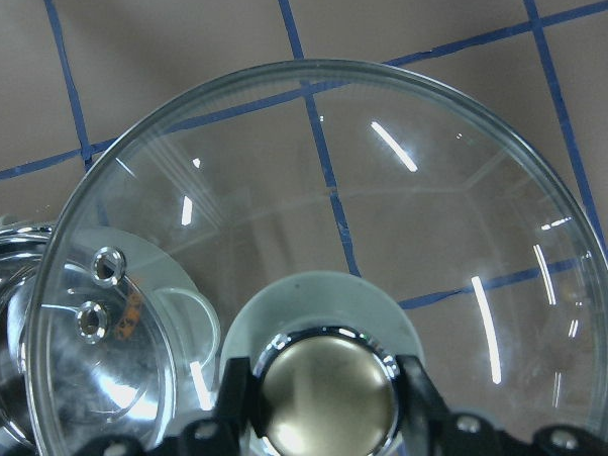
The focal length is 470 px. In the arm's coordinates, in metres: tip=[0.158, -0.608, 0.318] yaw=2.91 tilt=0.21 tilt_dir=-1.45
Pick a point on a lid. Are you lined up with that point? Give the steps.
Lid: at (281, 170)
Spot straight below the gripper: (321, 382)
Error right in the image ~ -0.039 m
Error up in the image ~ 0.127 m
Image right, in the arm's axes = (cos(yaw), sin(yaw)) = (cos(2.91), sin(2.91)) = (-0.973, 0.230)
Image up, in the arm's axes = (-sin(yaw), cos(yaw)) = (-0.230, -0.973)
Move = error right * image right + error up * image up = -0.039 * (-0.973, 0.230) + 0.127 * (-0.230, -0.973) = (0.009, -0.133) m
Target = tip + move = (0.158, -0.608) + (0.009, -0.133) = (0.167, -0.741) m
Distance to move = sqrt(0.009**2 + (-0.133)**2) = 0.133 m
Lined up (within 0.02 m)? 0.133 >= 0.02, so no
